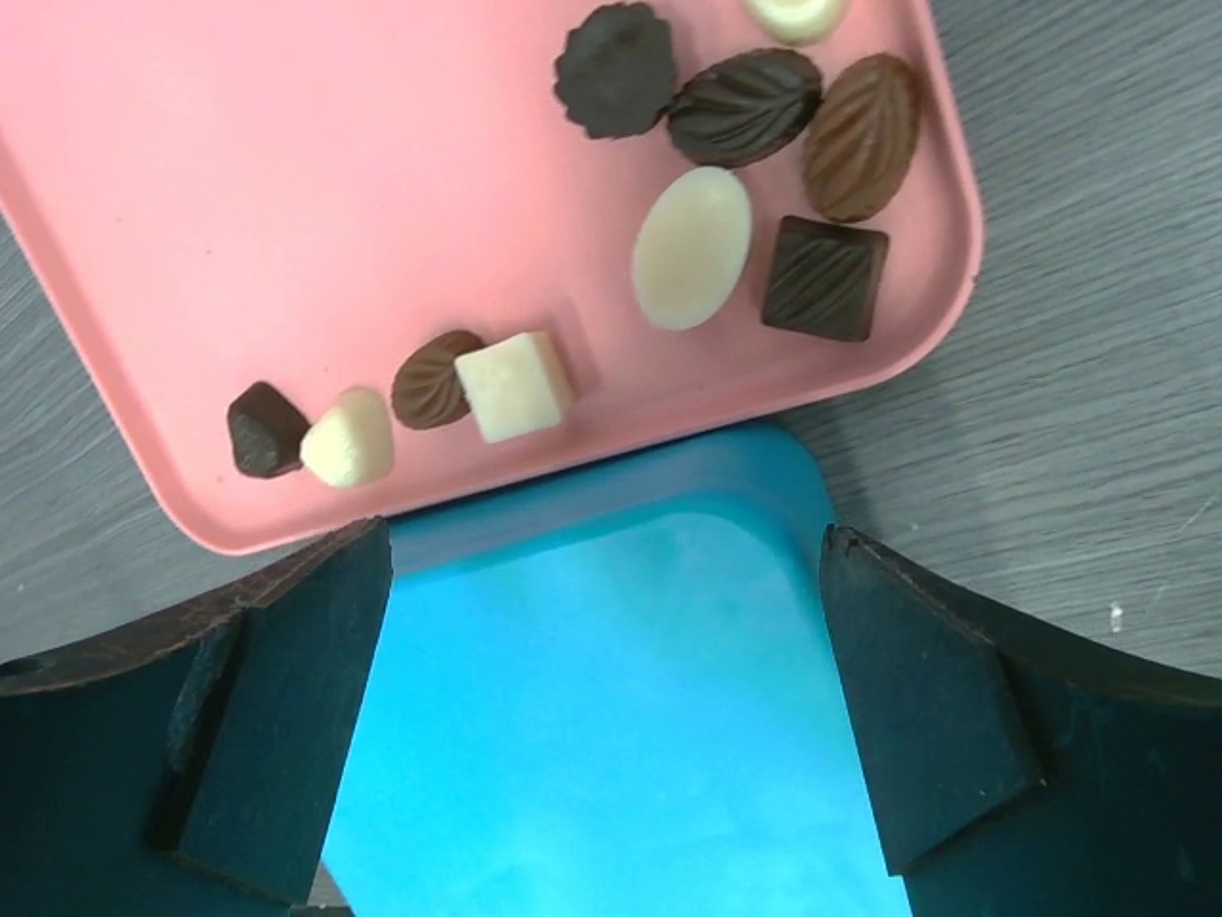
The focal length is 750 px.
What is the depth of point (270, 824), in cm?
10.3
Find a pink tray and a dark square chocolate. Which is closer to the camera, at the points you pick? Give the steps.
Pink tray: pixel (277, 191), depth: about 23.8 cm
Dark square chocolate: pixel (825, 277), depth: about 17.2 cm
Compare the depths: 17.2 < 23.8
Closer to the camera: dark square chocolate
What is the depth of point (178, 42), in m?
0.233
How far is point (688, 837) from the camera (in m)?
0.182
